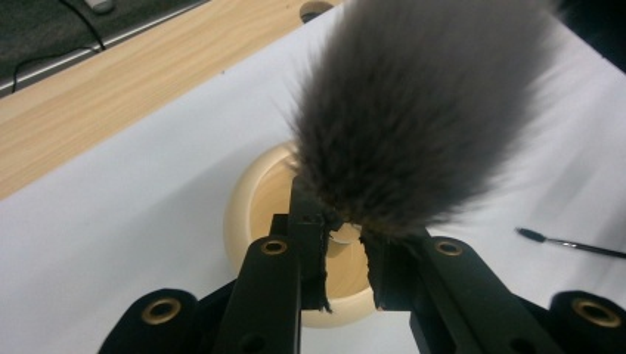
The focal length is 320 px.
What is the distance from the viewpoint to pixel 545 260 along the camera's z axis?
28.5 cm

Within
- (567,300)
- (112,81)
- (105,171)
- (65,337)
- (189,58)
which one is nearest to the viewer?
(567,300)

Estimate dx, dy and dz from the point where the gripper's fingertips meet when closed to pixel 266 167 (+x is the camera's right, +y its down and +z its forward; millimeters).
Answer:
(-35, -11, 57)

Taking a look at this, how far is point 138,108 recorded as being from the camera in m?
0.291

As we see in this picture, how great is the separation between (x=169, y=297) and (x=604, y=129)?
1.535 feet

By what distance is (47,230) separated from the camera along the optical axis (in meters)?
0.226

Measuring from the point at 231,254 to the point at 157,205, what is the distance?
0.121 m

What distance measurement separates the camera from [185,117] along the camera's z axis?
0.274 metres

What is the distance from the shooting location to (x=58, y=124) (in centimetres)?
27.4

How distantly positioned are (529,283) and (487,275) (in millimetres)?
271

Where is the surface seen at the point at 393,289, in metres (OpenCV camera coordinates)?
(0.020, 0.028, 0.080)

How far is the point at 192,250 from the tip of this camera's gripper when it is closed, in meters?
0.167

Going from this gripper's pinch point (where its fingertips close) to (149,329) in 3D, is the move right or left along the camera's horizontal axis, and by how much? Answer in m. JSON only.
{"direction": "left", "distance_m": 0.038}

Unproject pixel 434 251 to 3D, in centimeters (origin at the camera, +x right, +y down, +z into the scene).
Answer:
(2.8, 1.7, 7.2)

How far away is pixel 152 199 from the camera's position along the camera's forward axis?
245mm

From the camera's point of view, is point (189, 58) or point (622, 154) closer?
point (189, 58)

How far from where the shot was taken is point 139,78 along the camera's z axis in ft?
0.990

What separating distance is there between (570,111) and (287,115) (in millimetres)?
321

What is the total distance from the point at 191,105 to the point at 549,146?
36.1 centimetres

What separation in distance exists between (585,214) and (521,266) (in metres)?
0.098

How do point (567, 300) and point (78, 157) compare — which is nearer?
point (567, 300)

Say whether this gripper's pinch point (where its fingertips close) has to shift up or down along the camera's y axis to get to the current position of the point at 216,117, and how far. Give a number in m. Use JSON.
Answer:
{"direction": "up", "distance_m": 0.058}

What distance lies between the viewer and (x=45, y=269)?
21.7cm

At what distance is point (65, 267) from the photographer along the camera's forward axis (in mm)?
219

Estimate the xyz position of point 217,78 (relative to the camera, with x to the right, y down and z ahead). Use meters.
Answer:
(-0.086, -0.089, 0.292)

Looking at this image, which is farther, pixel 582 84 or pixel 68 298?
pixel 582 84

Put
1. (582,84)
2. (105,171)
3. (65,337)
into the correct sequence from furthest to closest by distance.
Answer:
(582,84) → (105,171) → (65,337)
